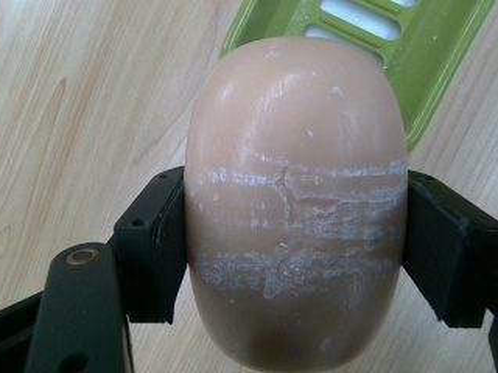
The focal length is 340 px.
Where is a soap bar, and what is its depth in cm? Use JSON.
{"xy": [296, 167], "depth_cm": 7.6}
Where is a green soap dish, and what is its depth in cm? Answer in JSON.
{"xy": [417, 33], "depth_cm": 15.6}
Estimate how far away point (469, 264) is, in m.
0.070
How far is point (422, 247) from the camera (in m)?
0.083
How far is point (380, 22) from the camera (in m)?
0.157
